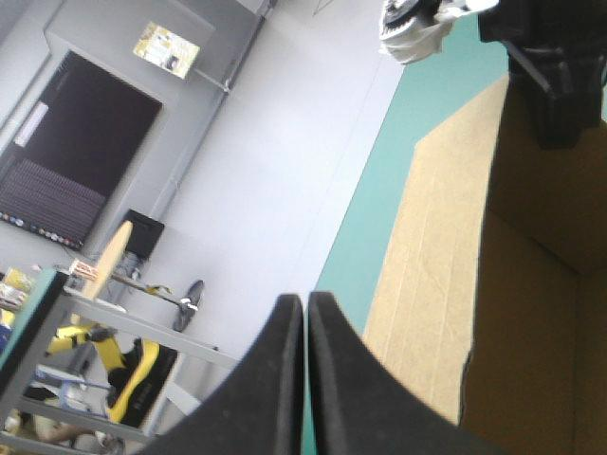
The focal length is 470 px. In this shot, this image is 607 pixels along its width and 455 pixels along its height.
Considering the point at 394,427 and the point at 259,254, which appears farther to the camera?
the point at 259,254

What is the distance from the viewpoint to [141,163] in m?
6.399

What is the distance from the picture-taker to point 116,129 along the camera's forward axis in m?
6.198

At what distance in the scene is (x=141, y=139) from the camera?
20.756ft

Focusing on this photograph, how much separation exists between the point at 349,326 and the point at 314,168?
3321 millimetres

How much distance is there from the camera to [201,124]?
6.699 meters

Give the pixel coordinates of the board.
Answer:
(447, 265)

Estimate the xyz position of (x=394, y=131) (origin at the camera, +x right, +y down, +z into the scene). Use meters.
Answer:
(0.150, -0.117, 0.748)

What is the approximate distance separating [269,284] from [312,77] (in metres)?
2.196

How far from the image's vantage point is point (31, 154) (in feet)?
19.088

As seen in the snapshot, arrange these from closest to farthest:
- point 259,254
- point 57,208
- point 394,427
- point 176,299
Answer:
1. point 394,427
2. point 259,254
3. point 176,299
4. point 57,208

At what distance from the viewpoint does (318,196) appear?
312.3 centimetres

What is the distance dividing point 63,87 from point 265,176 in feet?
11.233

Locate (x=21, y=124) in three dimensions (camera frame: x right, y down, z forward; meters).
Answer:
(-3.412, -0.978, 5.811)

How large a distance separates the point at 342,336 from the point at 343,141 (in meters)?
3.179

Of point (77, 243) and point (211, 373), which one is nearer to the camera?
point (211, 373)

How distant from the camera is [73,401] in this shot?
433.3 centimetres

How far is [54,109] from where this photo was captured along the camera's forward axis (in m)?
5.914
